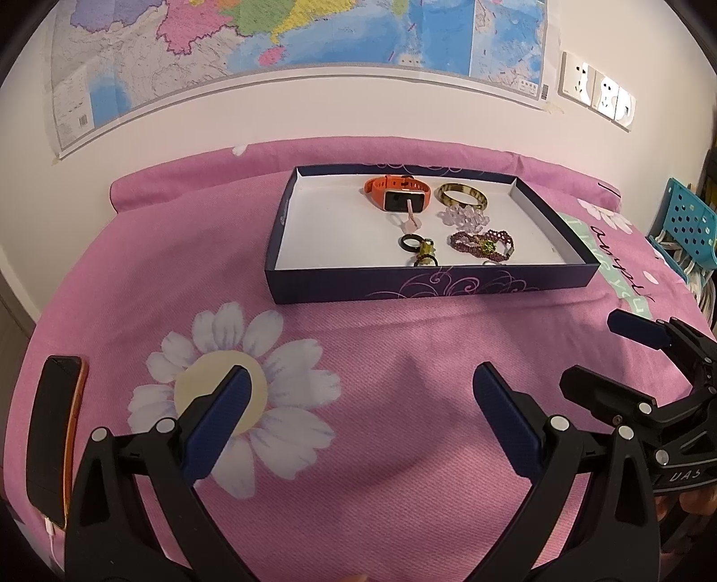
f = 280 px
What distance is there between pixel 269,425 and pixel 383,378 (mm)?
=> Best guess: 70 mm.
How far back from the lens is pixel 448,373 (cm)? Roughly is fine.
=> Around 16 cm.
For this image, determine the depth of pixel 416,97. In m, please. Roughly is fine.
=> The depth is 0.32 m.
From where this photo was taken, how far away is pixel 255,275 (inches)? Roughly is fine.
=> Estimated at 8 in.
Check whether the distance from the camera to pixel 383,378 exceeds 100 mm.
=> yes
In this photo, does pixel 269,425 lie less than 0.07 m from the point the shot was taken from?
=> no
